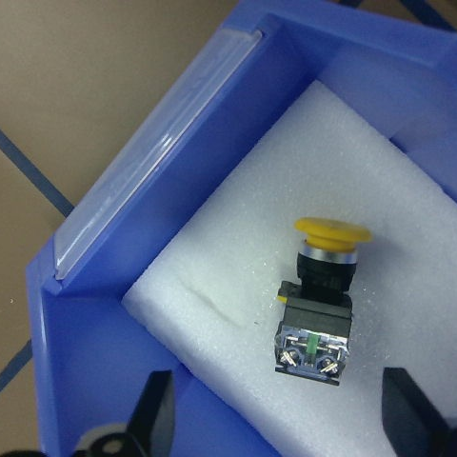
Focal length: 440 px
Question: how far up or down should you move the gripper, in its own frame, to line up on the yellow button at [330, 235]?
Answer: Move 50 mm up.

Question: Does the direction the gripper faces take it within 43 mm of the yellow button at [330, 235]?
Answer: no

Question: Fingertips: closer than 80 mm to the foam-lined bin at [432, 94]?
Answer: no

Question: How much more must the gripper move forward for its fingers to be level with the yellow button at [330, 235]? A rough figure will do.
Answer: 48 mm from the fingertips.

